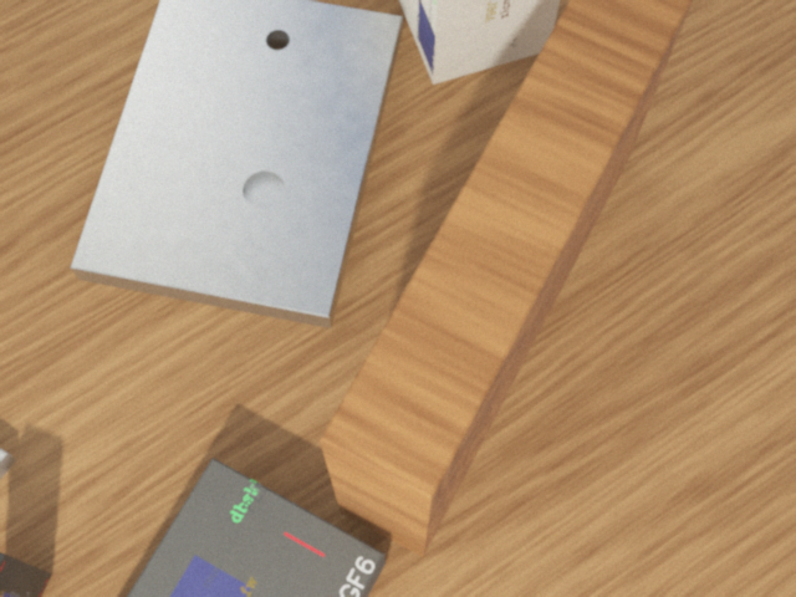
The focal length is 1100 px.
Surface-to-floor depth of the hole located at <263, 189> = 5mm
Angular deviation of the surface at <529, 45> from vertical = 0°
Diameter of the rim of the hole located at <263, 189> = 18mm
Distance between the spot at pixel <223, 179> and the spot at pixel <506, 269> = 180mm
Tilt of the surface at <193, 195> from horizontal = 0°
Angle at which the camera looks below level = 69°
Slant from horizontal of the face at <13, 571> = 90°
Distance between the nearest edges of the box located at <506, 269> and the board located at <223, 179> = 42mm
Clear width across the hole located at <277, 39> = 11mm
